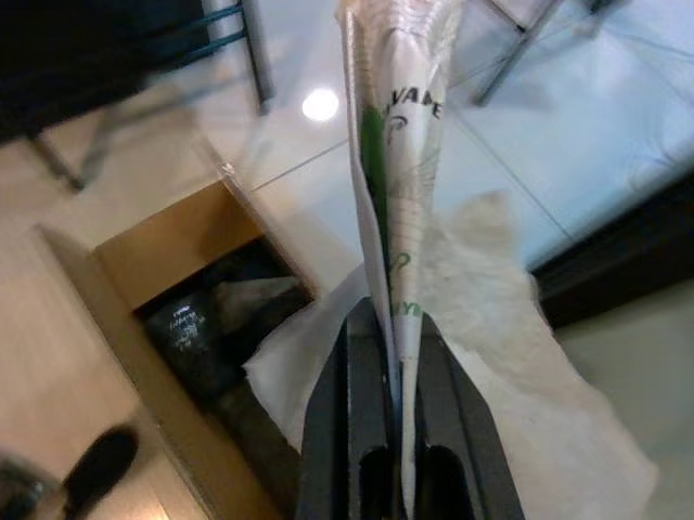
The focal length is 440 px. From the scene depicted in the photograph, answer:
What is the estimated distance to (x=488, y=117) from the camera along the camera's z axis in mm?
948

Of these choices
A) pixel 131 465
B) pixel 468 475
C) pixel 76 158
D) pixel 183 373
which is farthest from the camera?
pixel 76 158

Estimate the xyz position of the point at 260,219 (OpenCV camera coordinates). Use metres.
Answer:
(-0.099, -0.040, 0.501)

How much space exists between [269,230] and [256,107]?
20.14 inches

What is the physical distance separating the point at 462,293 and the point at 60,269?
0.34 m

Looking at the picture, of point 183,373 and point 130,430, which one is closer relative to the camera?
point 183,373

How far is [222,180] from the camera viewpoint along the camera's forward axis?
0.51 m

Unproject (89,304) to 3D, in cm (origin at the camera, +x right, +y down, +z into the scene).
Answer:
(-20.7, 4.0, 35.2)

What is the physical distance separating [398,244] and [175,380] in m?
0.42

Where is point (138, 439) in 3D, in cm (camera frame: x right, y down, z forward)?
(-33.3, 29.3, 69.9)

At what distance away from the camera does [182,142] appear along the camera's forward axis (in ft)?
2.86

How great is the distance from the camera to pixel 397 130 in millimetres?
83

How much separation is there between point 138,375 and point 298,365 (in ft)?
0.92

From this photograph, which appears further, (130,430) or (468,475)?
(130,430)

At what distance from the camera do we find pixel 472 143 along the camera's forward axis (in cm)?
92.3

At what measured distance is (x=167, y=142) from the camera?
87.0 centimetres

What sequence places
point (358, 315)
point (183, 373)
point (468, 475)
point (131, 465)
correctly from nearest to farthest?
point (468, 475) < point (358, 315) < point (183, 373) < point (131, 465)

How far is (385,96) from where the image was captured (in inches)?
3.49

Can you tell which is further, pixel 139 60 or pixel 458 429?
pixel 139 60

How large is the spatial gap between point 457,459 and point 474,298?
75 millimetres

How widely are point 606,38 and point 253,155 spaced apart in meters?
0.89

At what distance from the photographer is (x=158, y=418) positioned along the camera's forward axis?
12.78 inches

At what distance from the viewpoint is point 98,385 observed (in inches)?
28.36
